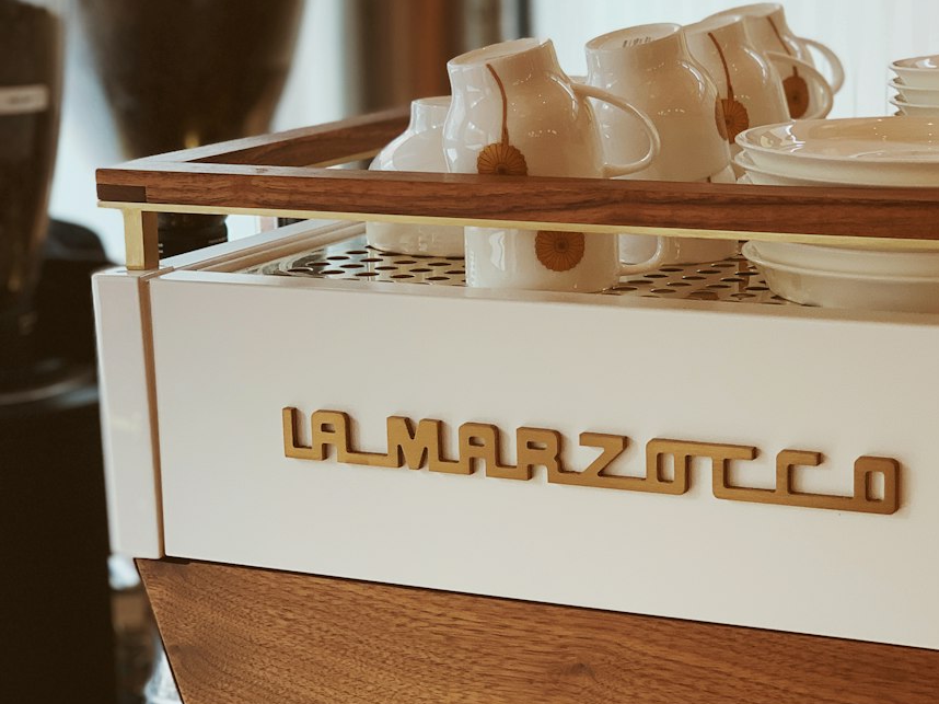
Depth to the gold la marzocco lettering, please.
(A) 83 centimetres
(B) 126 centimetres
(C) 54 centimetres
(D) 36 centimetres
B

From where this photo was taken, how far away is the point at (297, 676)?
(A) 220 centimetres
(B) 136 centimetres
B

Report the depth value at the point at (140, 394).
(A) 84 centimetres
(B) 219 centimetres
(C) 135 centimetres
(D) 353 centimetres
C

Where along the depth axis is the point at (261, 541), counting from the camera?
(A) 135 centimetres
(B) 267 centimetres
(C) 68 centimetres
A

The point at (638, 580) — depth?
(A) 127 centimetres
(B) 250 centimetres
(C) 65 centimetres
A

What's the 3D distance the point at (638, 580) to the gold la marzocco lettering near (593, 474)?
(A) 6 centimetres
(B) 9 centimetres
A

